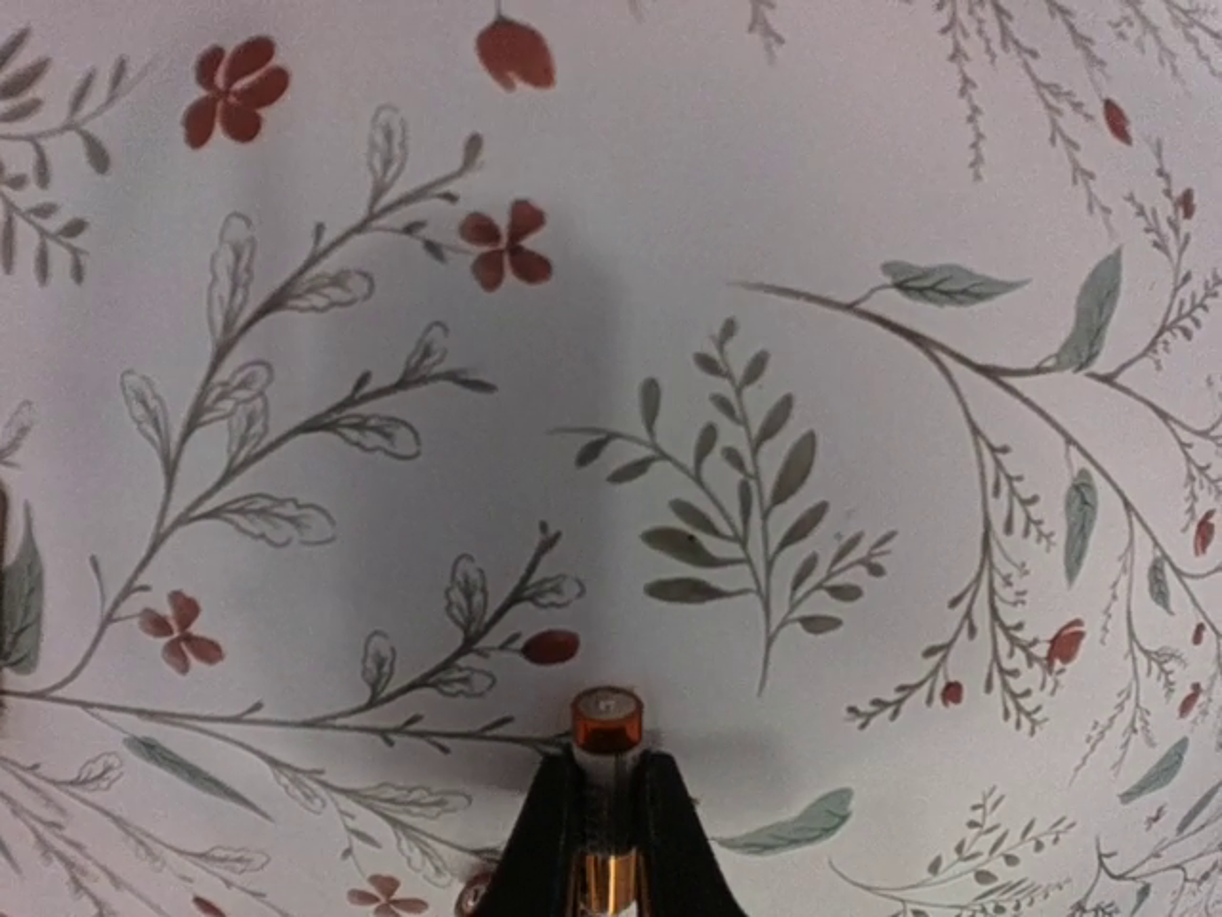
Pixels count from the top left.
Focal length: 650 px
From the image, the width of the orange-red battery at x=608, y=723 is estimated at 1cm.
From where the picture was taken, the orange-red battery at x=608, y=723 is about 9cm away.
